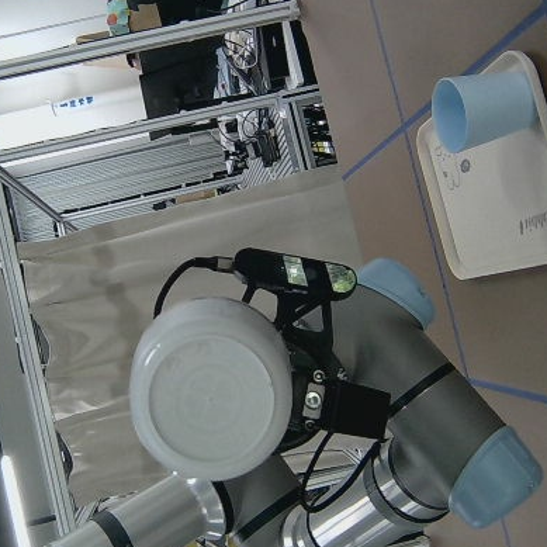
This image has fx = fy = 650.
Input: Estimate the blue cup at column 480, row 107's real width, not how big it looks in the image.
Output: 6 cm
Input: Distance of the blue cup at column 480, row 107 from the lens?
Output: 62 cm
